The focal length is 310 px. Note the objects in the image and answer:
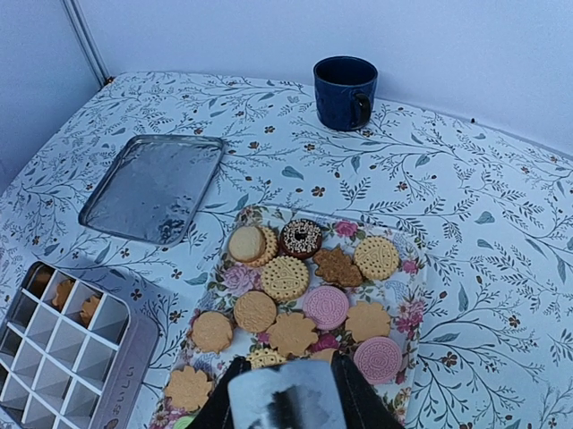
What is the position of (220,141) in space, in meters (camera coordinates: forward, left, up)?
(0.433, 0.098, 0.105)

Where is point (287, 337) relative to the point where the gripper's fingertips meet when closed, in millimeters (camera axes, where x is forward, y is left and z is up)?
(162, 1, -58)

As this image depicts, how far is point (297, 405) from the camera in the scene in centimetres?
6.7

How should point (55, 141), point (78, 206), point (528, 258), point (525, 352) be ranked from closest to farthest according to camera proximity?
point (525, 352), point (528, 258), point (78, 206), point (55, 141)

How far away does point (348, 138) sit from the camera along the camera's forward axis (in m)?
0.42

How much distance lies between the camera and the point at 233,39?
1.661 ft

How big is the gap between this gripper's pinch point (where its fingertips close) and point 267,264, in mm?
212

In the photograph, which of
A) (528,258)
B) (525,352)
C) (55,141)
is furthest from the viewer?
(55,141)

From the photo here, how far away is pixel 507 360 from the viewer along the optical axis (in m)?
0.23

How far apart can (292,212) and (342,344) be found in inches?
5.96

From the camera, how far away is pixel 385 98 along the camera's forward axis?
1.639 feet

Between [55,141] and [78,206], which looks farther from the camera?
[55,141]

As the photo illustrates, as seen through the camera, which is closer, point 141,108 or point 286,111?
point 286,111

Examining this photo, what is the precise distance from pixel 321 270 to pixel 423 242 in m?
0.11

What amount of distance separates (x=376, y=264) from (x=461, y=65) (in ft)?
1.17

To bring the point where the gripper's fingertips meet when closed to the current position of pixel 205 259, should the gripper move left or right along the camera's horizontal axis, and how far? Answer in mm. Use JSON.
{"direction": "left", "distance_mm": 93}

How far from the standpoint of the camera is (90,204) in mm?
391

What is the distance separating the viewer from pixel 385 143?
0.41m

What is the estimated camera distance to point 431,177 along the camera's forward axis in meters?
0.37

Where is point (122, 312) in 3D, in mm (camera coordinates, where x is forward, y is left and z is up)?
(269, 169, -102)

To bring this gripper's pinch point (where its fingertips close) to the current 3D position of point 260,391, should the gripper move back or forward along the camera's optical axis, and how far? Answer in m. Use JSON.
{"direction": "back", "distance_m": 0.023}

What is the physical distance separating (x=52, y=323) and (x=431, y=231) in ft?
1.46

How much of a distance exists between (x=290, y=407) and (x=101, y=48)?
867 millimetres

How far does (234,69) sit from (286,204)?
0.36 m

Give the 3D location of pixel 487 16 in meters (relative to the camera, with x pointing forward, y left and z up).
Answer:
(0.312, -0.290, 0.285)

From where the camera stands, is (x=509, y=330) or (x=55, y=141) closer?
(x=509, y=330)

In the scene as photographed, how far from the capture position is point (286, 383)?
0.07m
